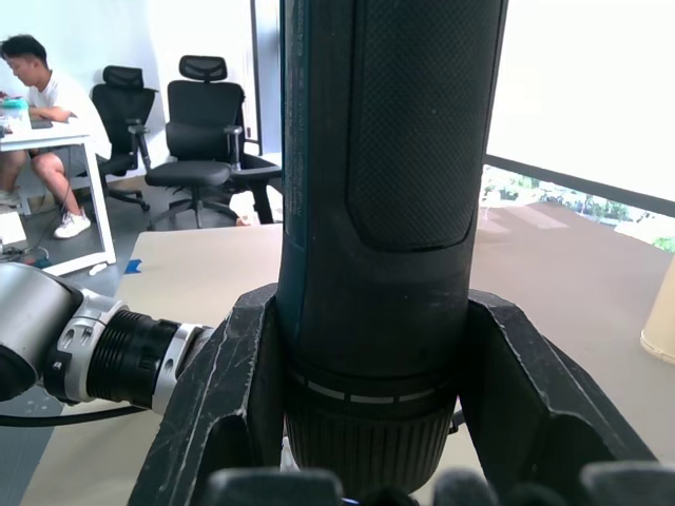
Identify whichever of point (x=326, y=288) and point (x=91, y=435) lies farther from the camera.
point (x=91, y=435)
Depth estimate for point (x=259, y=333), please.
roughly 2.7 inches
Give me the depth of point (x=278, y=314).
roughly 3.1 inches
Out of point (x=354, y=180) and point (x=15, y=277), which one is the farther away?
point (x=15, y=277)
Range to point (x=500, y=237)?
roughly 27.1 inches
